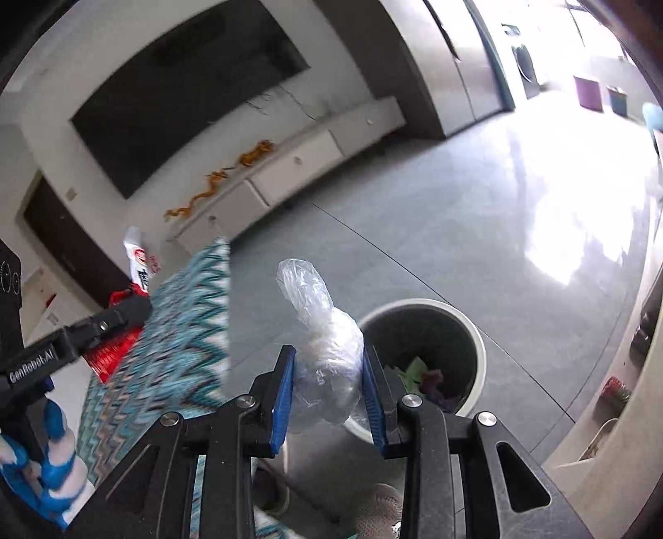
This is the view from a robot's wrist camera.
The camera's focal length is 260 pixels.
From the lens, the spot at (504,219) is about 30.0 inches away.
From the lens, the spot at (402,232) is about 38.7 inches away.
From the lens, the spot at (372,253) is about 38.8 inches away.
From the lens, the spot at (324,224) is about 51.8 inches away.
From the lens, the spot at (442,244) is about 33.0 inches away.
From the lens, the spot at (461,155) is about 46.2 inches away.
